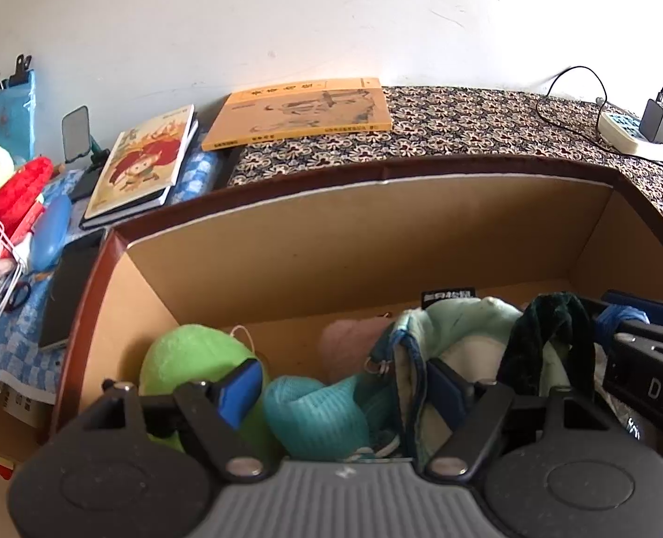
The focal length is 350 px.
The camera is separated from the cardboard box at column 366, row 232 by 20.6 cm.
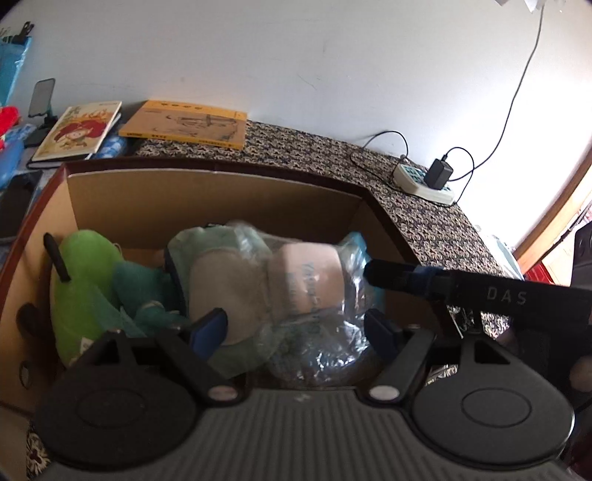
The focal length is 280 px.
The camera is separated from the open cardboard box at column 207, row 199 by 26.3 cm.
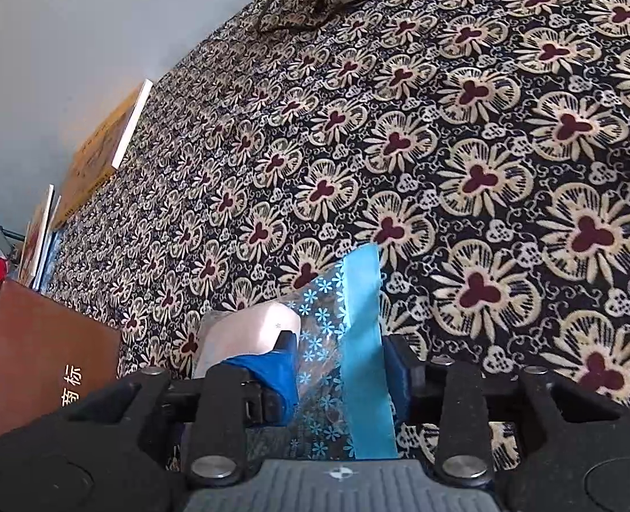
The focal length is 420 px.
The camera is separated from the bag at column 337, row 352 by 14.0 cm.
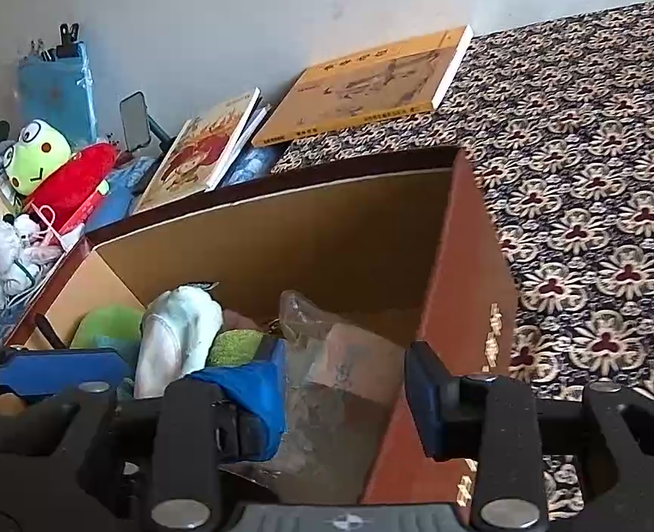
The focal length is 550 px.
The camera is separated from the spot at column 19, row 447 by 7.1 cm.
